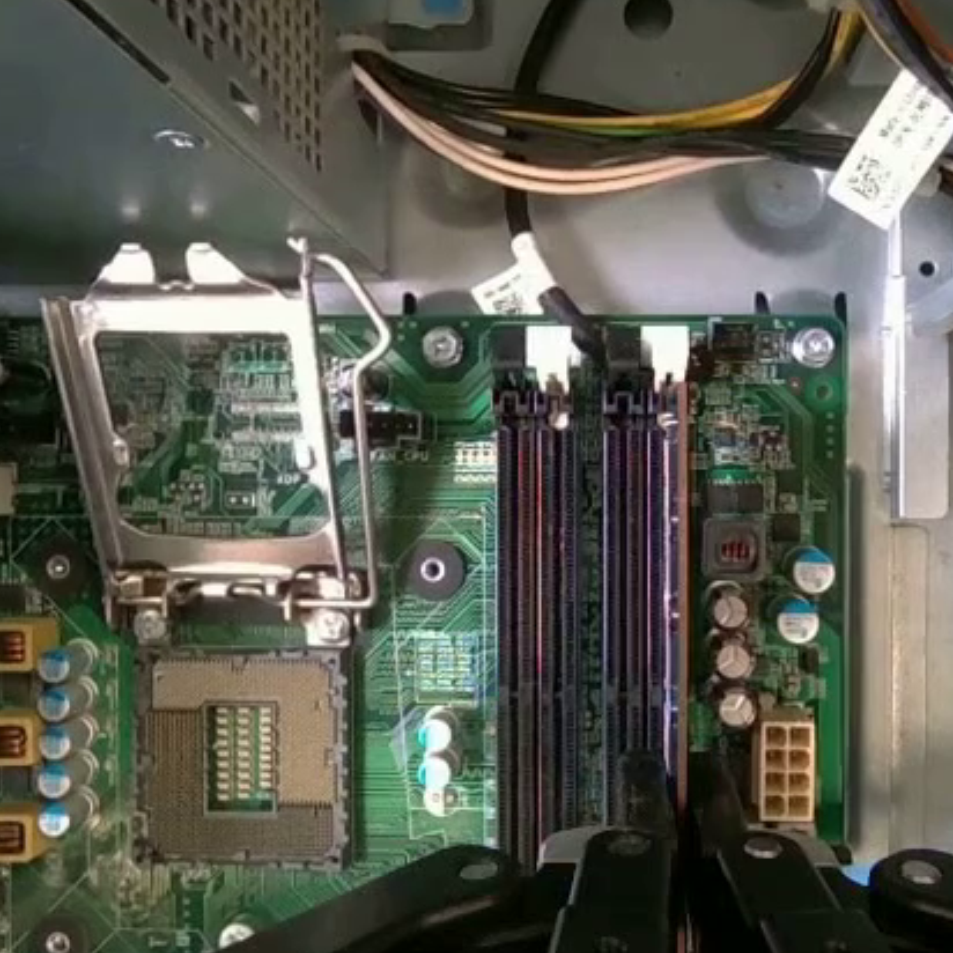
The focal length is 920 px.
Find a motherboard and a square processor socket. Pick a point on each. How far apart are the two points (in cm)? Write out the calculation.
Motherboard: at (144, 752), depth: about 17.8 cm
Square processor socket: at (244, 732), depth: about 17.9 cm
Gap across the image: about 2.0 cm
Depth gap = 17.9 - 17.8 = 0.1 cm
Distance = sqrt(gap across the image^2 + depth gap^2) = sqrt(2.0^2 + 0.1^2) = 2.0 cm
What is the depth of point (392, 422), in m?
0.174
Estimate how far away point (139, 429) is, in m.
0.179
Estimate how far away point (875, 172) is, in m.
0.154
